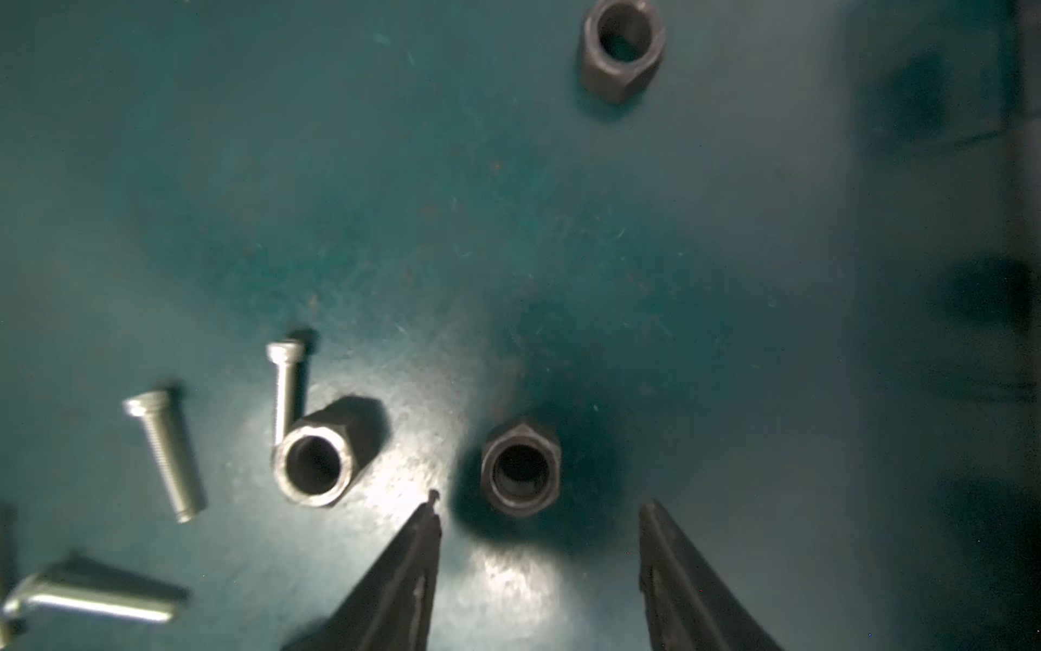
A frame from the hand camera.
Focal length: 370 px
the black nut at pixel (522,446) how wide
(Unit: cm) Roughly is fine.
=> I'd say 2 cm.
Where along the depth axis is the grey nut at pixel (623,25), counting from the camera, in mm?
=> Around 103 mm.
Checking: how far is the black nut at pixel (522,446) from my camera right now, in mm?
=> That's 103 mm.
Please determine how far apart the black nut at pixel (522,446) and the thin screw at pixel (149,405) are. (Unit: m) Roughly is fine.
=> 0.10 m or so.
